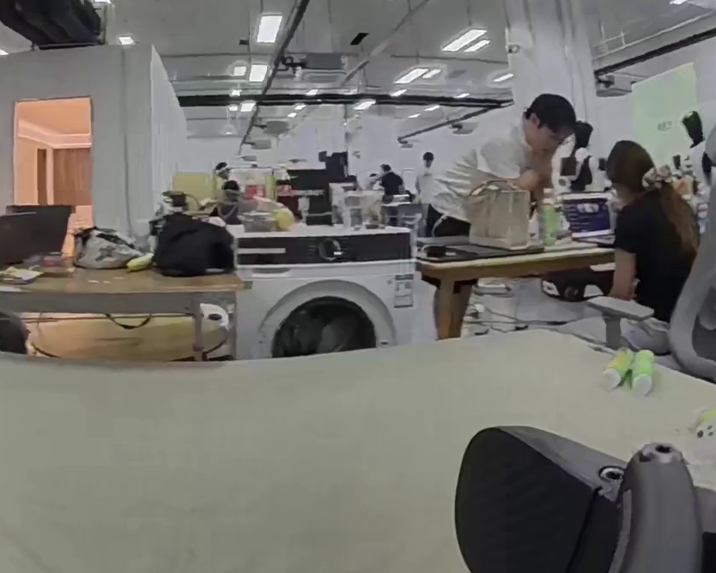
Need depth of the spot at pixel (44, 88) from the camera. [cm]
507.9

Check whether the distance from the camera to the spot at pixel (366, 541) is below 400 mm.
No

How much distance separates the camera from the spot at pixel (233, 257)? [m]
1.463

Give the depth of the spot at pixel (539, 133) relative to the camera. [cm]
204.1

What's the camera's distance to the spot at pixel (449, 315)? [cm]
174.6

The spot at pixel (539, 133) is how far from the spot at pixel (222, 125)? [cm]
712.6

